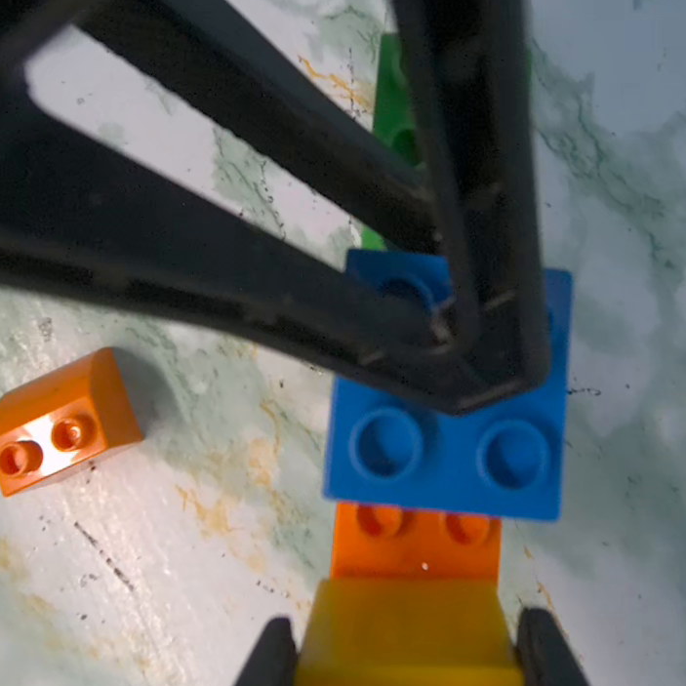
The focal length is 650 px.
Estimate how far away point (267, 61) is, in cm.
8.8
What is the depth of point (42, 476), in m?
0.183
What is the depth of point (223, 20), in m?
0.087
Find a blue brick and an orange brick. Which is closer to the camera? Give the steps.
Blue brick: at (483, 462), depth ≈ 8.4 cm
Orange brick: at (66, 418), depth ≈ 18.2 cm
Comparison: 8.4 < 18.2
Answer: blue brick
